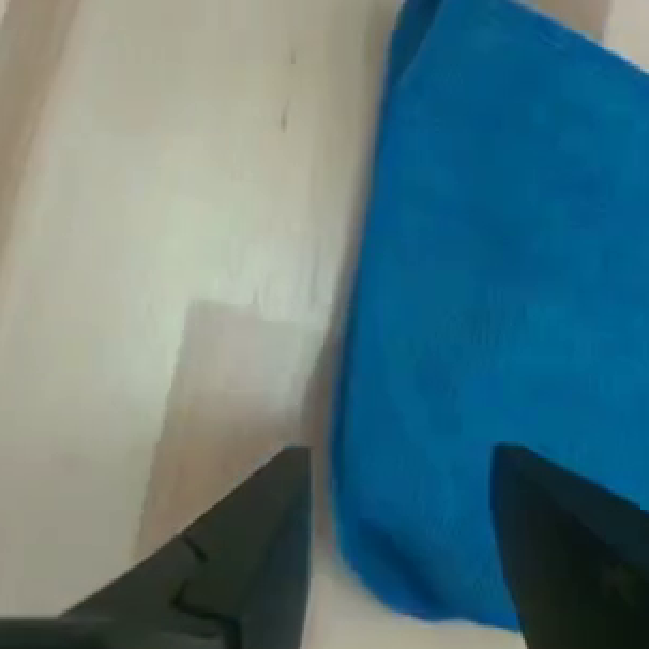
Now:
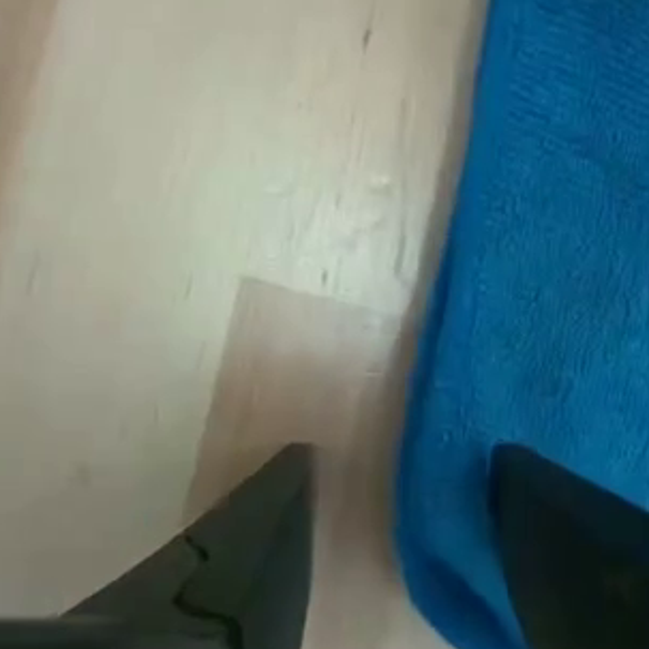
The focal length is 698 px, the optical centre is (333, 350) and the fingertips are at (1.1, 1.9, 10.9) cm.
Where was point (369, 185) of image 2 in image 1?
[290, 232]
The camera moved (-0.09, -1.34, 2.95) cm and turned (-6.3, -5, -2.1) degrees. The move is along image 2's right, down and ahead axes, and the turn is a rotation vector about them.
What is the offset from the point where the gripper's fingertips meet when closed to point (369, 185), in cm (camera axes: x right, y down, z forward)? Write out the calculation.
Match in image 1: (290, 232)
Lens distortion: small
Corrected for the turn = (290, 232) rotated by (6.3, 5, 2.1) degrees = (357, 151)
Disparity in y = 151 - 185 = -34 px
Pixels from centre = 151 - 350 = -199 px
Depth = (focal length * move down - pixels from centre * move ahead) / disparity = (698 * (-1.34) - (-199) * 2.95) / (-34) = (-935.32 - (-587.05)) / (-34) = -348.27 / (-34) = 10.2 cm
Right of the camera = (x - centre x) * depth / focal length = (369 - 333) * 10.2 / 698 = 0.5 cm
Down from the camera = (y - centre y) * depth / focal length = (185 - 350) * 10.2 / 698 = -2.4 cm
Offset = (right, down, depth) - fingertips = (0.5, -2.4, 10.2) - (1.1, 1.9, 10.9) = (-0.6, -4.3, -0.7) cm
Would closing now pinch that exact spot? no
